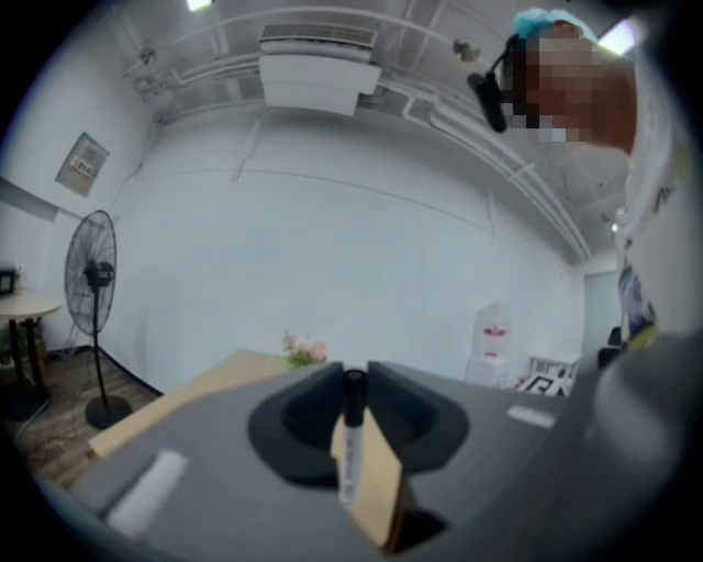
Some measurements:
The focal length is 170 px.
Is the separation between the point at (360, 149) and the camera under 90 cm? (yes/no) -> No.
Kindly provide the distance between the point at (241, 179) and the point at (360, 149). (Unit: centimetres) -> 114
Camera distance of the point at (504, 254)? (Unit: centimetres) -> 155
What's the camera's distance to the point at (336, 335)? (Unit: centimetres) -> 110
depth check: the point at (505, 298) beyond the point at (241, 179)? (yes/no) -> Yes.
